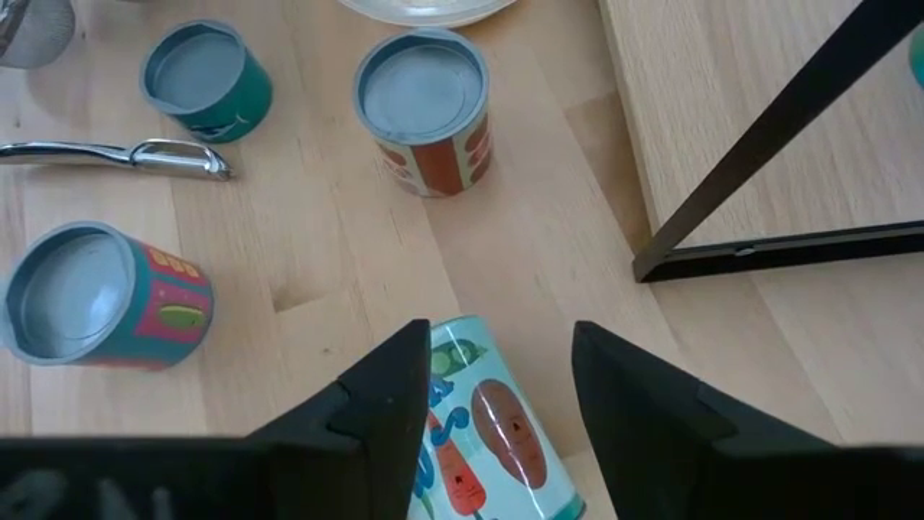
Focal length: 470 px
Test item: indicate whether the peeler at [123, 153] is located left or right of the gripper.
left
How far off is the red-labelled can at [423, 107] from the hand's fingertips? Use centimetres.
roughly 14.1 centimetres
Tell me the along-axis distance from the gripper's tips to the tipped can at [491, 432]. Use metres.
roughly 0.039 metres
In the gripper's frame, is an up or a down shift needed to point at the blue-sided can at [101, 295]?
down
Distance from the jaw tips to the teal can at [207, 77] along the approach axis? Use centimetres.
roughly 19.2 centimetres
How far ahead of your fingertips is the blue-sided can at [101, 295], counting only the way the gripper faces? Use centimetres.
roughly 9.5 centimetres
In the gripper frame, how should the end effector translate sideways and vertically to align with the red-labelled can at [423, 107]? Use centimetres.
left: 2.8 centimetres, up: 4.6 centimetres
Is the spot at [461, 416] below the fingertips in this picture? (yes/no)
yes
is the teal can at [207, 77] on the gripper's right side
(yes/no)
no
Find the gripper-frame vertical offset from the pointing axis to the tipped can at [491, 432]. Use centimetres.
down: 6.0 centimetres
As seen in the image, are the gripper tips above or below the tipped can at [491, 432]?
above
